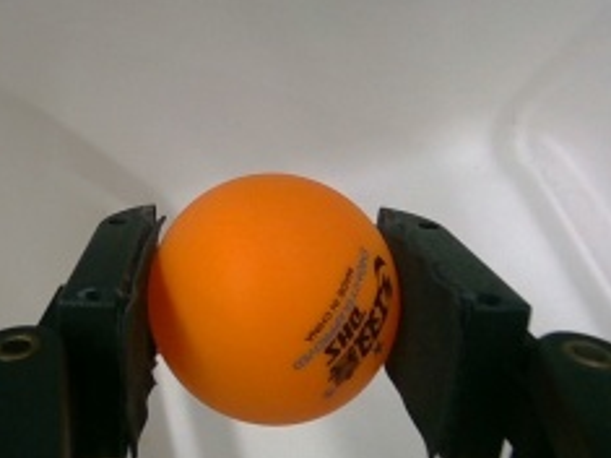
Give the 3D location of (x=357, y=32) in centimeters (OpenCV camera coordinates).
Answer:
(1.7, -6.8, 19.9)

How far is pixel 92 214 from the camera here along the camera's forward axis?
21.8 centimetres

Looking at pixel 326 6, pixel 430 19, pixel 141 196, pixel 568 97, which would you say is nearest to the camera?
pixel 326 6

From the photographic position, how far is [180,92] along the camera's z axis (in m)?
0.190

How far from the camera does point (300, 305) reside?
68 mm

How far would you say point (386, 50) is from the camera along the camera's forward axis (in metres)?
0.213

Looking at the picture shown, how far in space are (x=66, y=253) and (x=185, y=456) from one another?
3.62 inches

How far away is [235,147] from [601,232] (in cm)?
16.2

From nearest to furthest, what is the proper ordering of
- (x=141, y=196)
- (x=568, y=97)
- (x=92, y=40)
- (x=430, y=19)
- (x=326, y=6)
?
(x=92, y=40) < (x=326, y=6) < (x=430, y=19) < (x=141, y=196) < (x=568, y=97)

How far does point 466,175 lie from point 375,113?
0.197 ft

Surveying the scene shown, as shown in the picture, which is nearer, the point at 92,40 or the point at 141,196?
the point at 92,40

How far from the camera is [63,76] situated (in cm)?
16.1

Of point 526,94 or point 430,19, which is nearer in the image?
point 430,19

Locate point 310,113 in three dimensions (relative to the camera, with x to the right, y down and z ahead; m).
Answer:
(0.001, -0.047, 0.229)

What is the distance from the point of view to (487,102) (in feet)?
0.870

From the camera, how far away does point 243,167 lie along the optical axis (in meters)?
0.245

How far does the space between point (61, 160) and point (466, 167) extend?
0.184 m

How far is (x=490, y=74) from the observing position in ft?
0.815

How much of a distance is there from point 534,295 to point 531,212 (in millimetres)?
39

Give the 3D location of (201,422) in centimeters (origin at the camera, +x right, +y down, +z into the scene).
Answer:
(-4.2, 7.7, 22.5)

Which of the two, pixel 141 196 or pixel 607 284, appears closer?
pixel 141 196

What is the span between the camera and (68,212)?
0.200 meters

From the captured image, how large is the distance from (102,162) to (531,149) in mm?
194
